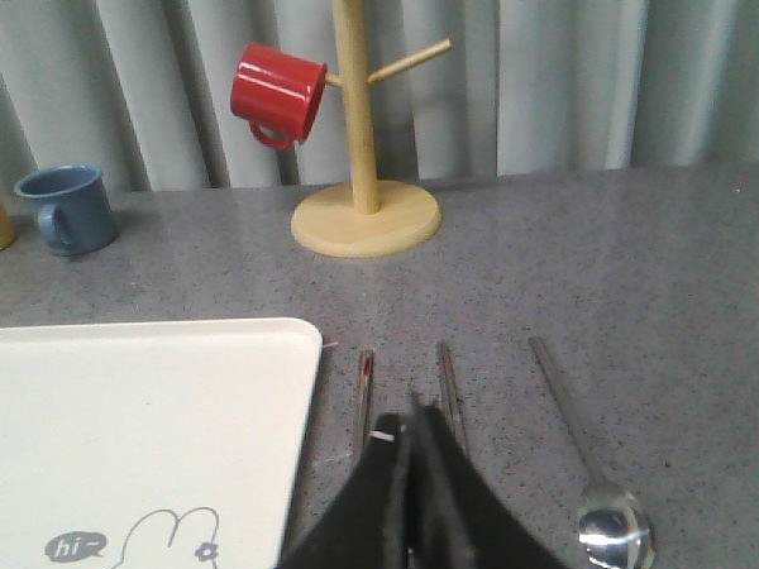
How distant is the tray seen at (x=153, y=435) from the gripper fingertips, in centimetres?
~32.3 centimetres

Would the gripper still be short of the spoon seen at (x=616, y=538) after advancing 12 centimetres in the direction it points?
yep

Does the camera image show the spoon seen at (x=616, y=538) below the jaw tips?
yep

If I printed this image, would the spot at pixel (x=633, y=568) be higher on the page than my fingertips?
nope

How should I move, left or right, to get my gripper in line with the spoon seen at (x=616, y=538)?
right

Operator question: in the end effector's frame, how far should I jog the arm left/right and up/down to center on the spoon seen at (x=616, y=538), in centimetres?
right by 10.4 centimetres / down by 15.7 centimetres

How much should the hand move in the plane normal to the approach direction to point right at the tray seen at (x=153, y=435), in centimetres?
left by 15.9 centimetres / down by 15.2 centimetres

